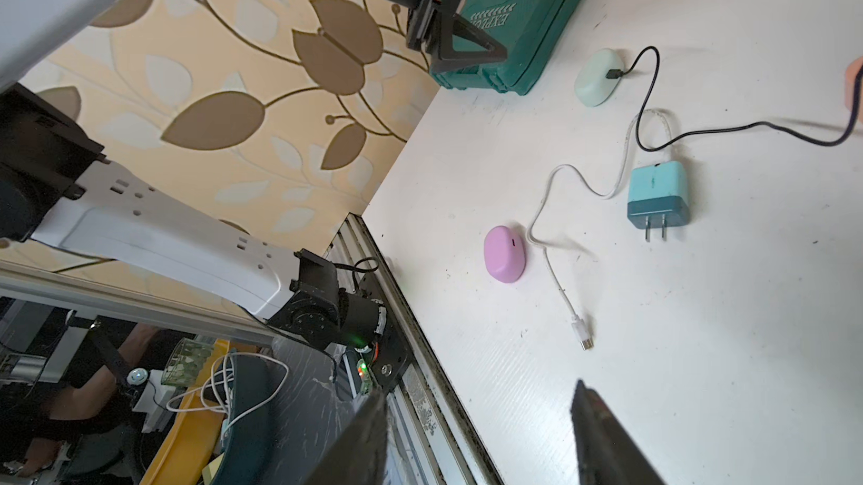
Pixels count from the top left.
Prompt: Suppose the robot wants the teal charger block at (658, 184) to leave its view as fast as possible. Should it rotate the camera right or left?
Response: left

Prompt: Would shoving the teal charger block at (658, 184) leftward bring it closer to the middle of the picture?
Response: yes

